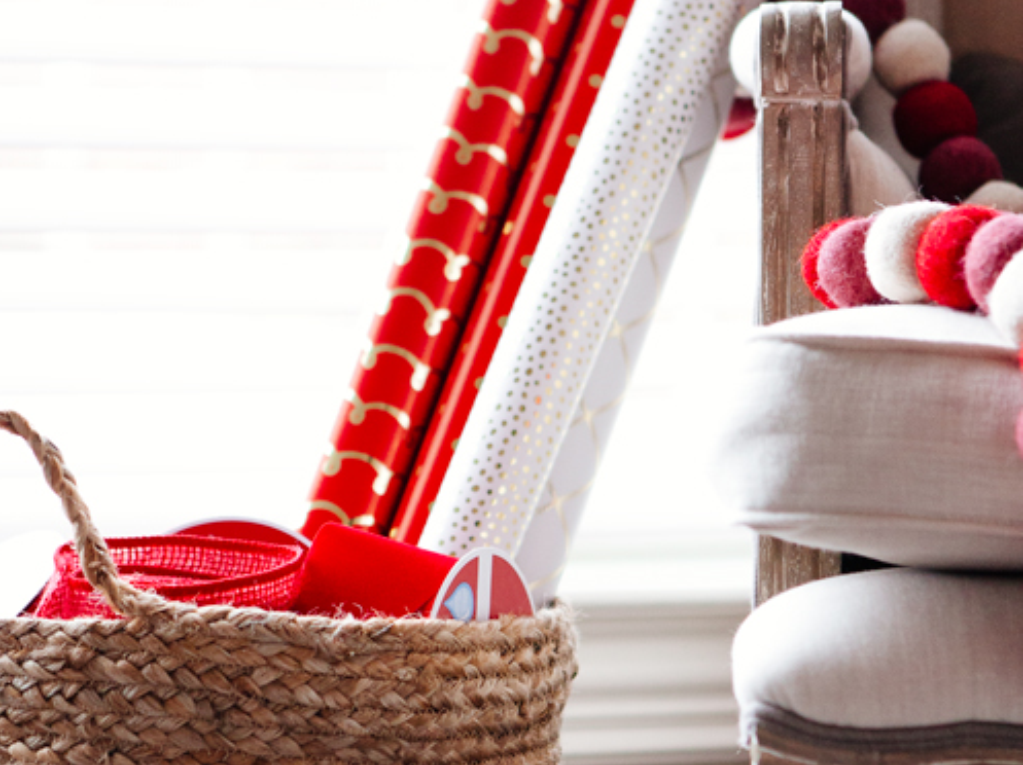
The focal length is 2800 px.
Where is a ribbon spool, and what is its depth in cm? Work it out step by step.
Location: (182, 572)
Edge pixels: (46, 585), (303, 562)
Size in the image = √((303 - 46)² + (585 - 562)²) = 258 px
Real size ≈ 11.8 cm
Distance = focal length × real size / size in the image = 2800 × 11.8 / 258 = 128.1 cm
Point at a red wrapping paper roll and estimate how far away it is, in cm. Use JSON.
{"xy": [546, 169], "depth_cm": 142.2}
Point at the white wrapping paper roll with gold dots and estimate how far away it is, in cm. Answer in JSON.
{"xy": [616, 186], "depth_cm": 139.0}
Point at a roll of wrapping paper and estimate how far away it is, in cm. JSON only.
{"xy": [639, 297], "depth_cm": 141.6}
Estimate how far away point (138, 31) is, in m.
1.56
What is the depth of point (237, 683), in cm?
118.3
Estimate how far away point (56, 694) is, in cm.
119.2
